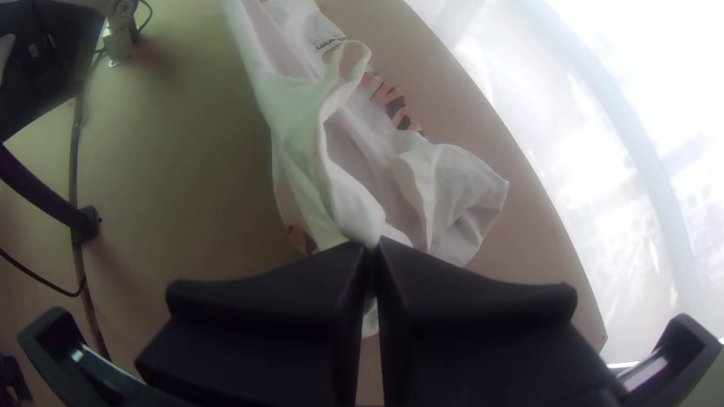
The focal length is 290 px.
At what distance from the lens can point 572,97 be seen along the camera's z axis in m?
0.529

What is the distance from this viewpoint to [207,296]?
4.1cm

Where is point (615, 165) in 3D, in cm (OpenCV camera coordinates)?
(60.4, -6.7, 48.3)

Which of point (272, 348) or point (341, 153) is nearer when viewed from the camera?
point (272, 348)

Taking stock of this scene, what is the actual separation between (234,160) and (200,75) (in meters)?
0.174

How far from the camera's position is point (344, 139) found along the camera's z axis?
1.255 feet

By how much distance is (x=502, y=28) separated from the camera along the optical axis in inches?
24.00

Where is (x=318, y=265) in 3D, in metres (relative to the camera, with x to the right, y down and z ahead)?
(-0.011, 0.016, 0.073)

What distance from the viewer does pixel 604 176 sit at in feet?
1.708

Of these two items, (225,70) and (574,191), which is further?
(574,191)

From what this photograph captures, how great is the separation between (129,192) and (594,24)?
0.914 m

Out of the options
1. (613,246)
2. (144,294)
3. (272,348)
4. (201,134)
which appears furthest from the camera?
(613,246)

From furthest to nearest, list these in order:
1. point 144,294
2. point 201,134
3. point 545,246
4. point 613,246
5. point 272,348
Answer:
1. point 613,246
2. point 545,246
3. point 201,134
4. point 144,294
5. point 272,348

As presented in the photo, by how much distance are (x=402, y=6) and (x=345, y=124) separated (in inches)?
17.78

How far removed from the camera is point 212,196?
0.322 meters

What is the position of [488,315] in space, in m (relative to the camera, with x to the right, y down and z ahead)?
(0.019, 0.018, 0.039)

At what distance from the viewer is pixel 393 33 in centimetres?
53.3

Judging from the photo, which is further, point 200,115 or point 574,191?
point 574,191

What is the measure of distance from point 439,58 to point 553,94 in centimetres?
32.8

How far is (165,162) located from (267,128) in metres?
0.153

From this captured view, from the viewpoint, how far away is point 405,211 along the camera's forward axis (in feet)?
1.156

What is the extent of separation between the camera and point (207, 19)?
1.369 ft

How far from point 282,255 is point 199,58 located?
35.6 cm
